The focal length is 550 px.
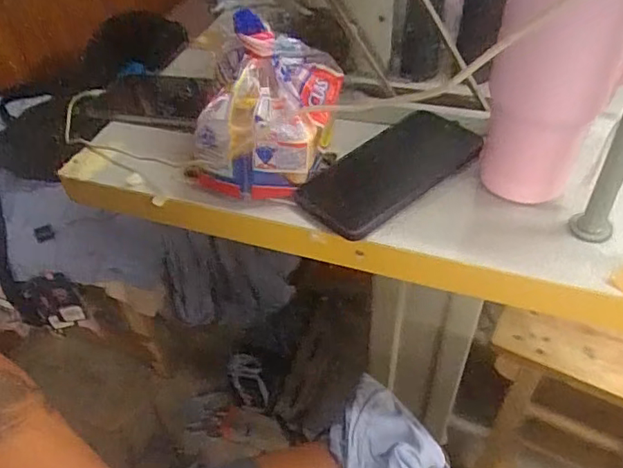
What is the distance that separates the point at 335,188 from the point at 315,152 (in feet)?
0.13

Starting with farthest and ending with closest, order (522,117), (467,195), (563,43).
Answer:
1. (467,195)
2. (522,117)
3. (563,43)

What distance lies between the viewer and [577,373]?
0.66 m

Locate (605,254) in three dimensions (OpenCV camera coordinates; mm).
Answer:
(214, 16, 412)

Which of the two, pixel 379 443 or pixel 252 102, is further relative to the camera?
pixel 379 443

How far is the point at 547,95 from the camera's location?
0.40 m

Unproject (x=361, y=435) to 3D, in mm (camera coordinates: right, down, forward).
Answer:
(47, 192, 517)

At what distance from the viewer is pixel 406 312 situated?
2.078 ft

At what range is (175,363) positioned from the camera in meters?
1.19

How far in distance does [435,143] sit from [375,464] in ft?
0.98

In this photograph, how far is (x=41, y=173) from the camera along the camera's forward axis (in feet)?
2.71

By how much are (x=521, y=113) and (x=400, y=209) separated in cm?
11.3

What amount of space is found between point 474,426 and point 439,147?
796 millimetres

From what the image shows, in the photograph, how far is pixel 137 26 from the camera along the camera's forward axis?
3.442ft

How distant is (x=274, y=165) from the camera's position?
17.76 inches

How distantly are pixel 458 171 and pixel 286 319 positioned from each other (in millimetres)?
855

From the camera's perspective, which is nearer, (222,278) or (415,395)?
(415,395)

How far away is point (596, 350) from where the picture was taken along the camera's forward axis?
0.68m

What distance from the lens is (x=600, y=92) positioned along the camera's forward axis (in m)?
0.39

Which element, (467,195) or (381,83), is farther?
(381,83)

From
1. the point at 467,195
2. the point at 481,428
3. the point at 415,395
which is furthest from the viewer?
the point at 481,428

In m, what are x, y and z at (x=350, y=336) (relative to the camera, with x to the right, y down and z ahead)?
(0.088, 0.232, 1.235)

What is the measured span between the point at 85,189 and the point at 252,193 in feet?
0.58
